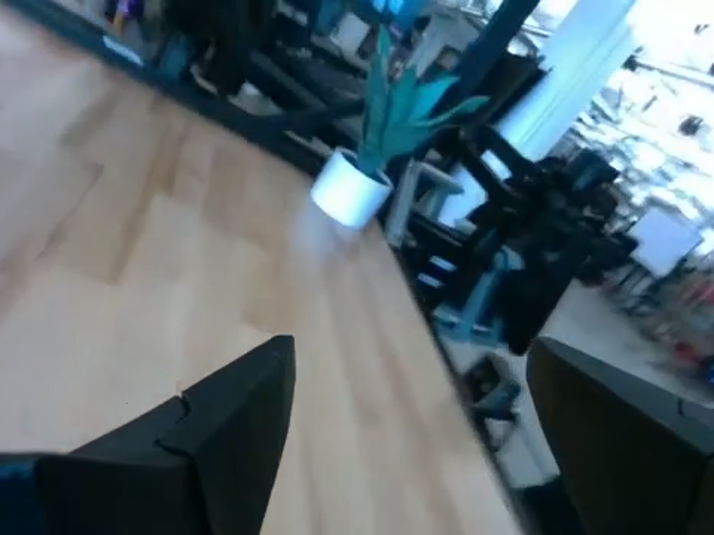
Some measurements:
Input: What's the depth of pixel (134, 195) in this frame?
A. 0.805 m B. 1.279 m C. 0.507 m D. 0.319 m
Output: D
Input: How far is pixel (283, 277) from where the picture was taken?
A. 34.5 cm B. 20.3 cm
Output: A
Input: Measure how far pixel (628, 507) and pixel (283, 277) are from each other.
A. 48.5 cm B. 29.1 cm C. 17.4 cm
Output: B
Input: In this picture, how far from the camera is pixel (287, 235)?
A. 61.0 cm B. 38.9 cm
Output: B
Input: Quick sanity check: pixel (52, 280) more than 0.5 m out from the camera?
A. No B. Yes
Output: A
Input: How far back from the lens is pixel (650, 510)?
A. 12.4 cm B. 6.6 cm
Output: B
